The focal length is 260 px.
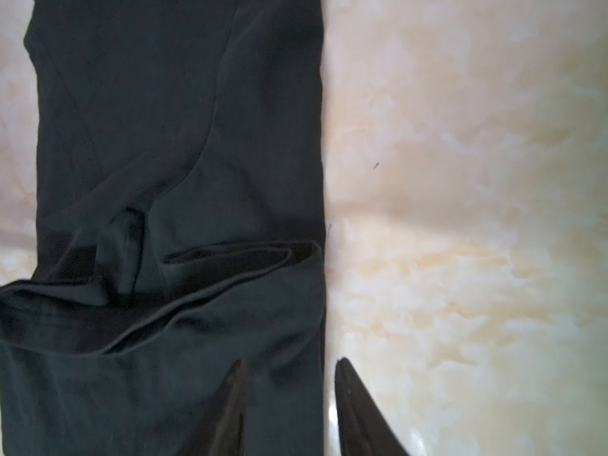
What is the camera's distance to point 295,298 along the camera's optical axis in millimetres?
167

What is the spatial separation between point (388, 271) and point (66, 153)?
0.272 metres

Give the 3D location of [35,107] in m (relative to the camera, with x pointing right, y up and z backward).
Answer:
(-0.245, 0.103, -0.219)

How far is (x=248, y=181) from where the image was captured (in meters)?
0.169

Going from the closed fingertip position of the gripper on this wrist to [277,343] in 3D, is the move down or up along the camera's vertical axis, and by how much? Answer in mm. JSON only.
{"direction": "down", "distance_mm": 22}

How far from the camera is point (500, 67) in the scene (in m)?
0.152

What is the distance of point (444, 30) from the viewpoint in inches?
6.16

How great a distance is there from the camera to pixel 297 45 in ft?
0.541

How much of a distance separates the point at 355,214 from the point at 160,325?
0.148m

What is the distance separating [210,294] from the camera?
0.164 m

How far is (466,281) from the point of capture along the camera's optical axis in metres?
0.158

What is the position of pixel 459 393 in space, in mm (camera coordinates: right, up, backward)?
(94, -94, -161)

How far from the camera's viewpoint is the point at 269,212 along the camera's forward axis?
169mm

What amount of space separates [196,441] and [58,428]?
239 millimetres

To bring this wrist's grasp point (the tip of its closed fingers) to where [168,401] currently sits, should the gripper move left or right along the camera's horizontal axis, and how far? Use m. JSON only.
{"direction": "left", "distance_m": 0.092}

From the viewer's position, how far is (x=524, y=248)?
15.2 cm

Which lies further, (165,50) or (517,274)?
(165,50)

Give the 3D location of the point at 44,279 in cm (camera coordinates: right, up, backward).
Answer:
(-21.7, -4.0, -20.1)

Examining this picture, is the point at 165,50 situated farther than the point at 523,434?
Yes

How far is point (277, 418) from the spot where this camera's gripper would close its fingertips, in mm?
104

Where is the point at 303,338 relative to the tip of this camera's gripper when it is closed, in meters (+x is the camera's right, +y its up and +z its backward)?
(0.006, -0.017, -0.074)

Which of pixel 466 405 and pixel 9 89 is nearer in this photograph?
pixel 466 405

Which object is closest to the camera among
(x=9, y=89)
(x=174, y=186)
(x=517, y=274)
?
(x=517, y=274)

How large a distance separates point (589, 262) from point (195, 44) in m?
0.268

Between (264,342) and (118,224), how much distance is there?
0.134 meters

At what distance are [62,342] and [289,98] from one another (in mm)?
222

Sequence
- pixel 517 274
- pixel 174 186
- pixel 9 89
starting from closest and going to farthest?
pixel 517 274
pixel 174 186
pixel 9 89
